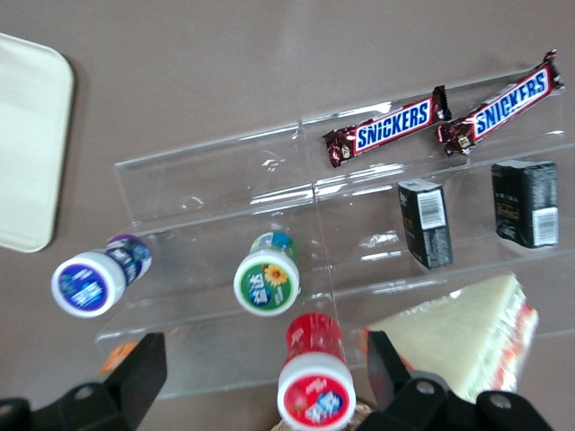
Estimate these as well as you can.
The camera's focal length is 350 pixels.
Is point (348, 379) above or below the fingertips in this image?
Point (348, 379) appears below the fingertips in the image.
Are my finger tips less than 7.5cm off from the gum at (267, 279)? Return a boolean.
false
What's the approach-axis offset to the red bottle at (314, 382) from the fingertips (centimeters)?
7.0cm from the fingertips.
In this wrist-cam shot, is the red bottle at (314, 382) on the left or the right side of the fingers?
Confirmed: right.
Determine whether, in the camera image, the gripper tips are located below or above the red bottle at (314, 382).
The gripper tips appear above the red bottle at (314, 382) in the camera image.
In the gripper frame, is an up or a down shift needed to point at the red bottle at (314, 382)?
Move down.
